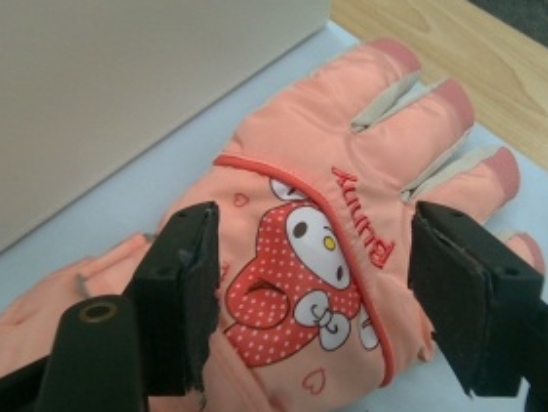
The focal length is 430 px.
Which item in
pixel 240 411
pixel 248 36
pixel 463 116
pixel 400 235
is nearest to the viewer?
pixel 240 411

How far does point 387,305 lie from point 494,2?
1.237 m

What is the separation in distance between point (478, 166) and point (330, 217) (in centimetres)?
6.9

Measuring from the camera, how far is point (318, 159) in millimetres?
128

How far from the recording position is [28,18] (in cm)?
12.0

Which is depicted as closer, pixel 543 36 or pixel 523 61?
pixel 523 61

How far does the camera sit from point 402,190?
13.8 cm

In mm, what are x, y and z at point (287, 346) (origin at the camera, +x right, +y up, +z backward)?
(4, -37, -110)

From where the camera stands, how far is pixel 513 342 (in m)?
0.070

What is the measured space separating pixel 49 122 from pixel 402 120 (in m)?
0.121

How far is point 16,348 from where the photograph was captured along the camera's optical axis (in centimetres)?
9.2

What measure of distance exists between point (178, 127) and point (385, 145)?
100 mm

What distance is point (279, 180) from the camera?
12.4 cm

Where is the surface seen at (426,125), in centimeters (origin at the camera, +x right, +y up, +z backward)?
(5.3, 2.8, -14.7)

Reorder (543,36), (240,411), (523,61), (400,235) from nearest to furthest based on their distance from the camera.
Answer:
(240,411) < (400,235) < (523,61) < (543,36)

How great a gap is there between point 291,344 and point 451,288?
0.153 ft

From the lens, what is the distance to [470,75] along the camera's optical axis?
0.233 m

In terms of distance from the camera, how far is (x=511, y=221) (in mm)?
174

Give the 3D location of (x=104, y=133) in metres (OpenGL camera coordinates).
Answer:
(-0.066, 0.028, -0.167)

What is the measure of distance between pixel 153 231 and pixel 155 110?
50 millimetres

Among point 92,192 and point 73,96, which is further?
point 92,192

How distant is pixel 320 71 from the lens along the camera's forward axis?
0.148 meters

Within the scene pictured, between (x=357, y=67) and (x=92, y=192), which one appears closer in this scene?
(x=357, y=67)
